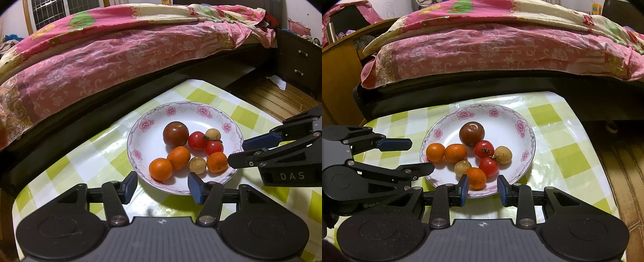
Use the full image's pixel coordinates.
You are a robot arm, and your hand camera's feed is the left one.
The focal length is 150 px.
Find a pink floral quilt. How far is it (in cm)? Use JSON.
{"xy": [120, 52], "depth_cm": 25.4}
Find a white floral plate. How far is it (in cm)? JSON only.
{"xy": [153, 118], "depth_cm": 27.4}
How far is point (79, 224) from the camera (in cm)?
5.0
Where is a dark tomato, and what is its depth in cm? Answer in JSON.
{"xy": [175, 131], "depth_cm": 22.3}
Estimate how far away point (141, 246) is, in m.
0.045
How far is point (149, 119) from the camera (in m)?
0.271
